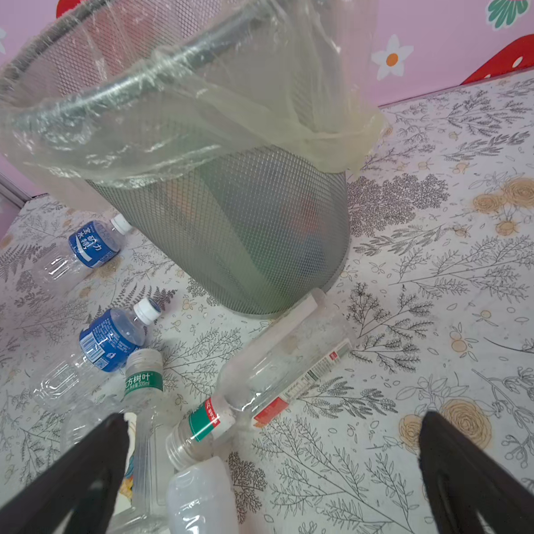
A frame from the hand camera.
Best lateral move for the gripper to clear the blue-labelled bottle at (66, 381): right.
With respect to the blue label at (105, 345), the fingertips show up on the right side of the frame.
